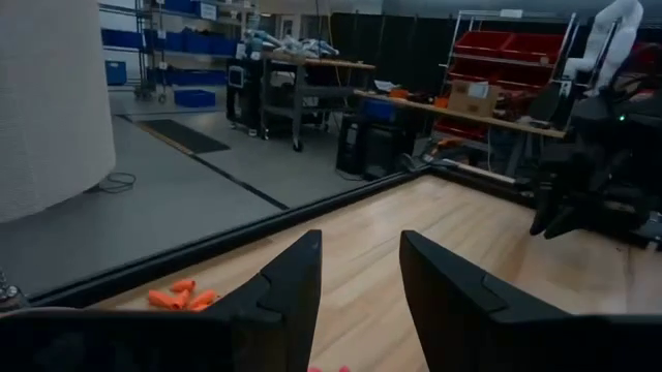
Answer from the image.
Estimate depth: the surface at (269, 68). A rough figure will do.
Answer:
I'd estimate 154 in.
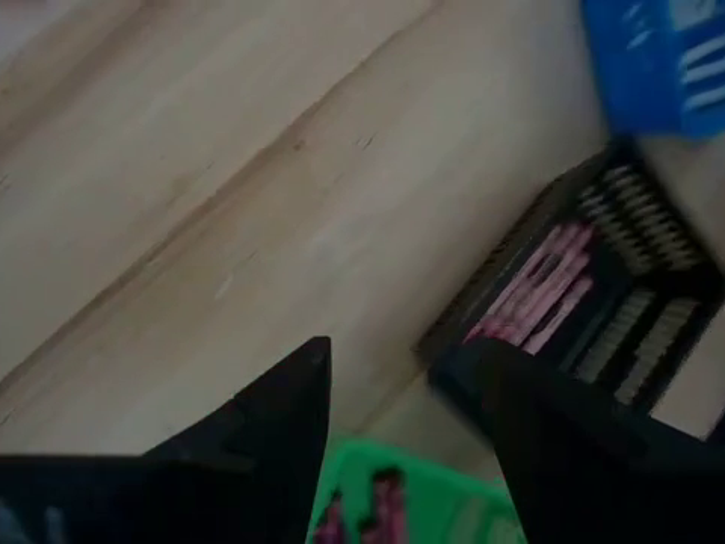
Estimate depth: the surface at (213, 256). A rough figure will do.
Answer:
I'd estimate 9 in.
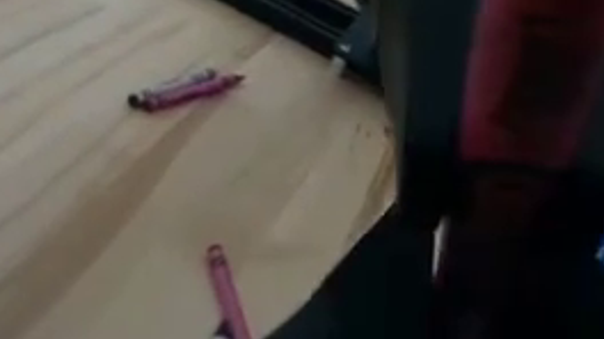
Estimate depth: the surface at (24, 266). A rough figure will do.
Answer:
I'd estimate 15 in.
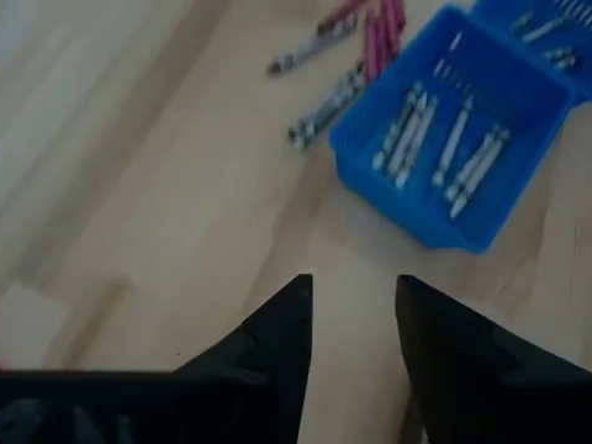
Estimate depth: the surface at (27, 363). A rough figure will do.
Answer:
I'd estimate 9 in.
